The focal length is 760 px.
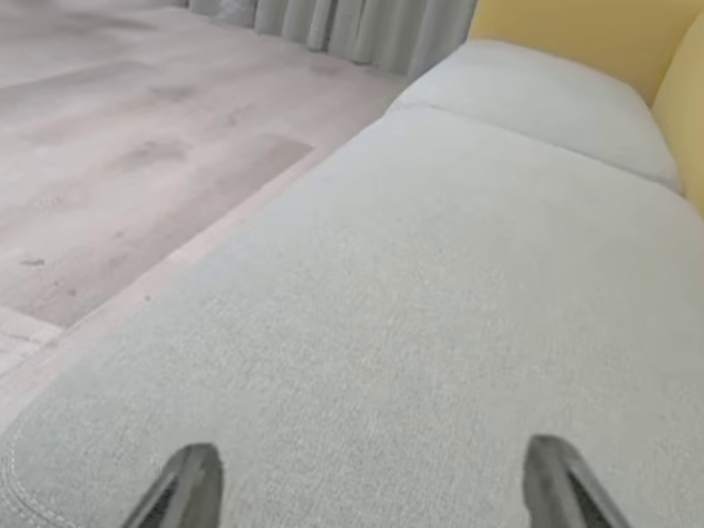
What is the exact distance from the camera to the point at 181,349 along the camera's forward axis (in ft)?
1.584

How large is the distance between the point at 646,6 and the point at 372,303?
6.837 feet

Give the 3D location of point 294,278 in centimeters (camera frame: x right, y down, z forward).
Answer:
(-4.5, 1.3, 59.5)

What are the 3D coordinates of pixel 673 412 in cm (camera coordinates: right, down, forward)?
(23.7, 10.9, 54.9)

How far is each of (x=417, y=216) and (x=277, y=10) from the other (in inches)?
114.46

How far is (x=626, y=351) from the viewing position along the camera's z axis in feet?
2.029

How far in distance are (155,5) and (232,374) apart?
324.5 cm

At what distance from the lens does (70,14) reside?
290.2 cm

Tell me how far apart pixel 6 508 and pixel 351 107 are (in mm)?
2437

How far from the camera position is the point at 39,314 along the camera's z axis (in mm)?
1122

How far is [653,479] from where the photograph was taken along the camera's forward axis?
1.513 feet

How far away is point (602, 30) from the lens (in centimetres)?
239.0

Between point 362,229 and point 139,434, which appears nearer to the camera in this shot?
point 139,434

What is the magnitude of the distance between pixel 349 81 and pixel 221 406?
2728 mm

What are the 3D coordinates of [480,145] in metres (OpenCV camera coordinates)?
(0.181, -0.161, 1.121)

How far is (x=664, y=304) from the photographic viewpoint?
29.38 inches

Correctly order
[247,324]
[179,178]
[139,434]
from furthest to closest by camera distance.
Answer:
[179,178] > [247,324] > [139,434]

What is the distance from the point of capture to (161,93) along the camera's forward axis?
7.576 ft

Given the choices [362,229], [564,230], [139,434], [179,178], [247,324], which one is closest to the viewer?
[139,434]

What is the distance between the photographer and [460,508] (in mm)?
397

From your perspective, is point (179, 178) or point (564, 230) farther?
point (179, 178)

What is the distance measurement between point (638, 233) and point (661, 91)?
1.473 metres

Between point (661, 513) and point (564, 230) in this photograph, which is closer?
point (661, 513)
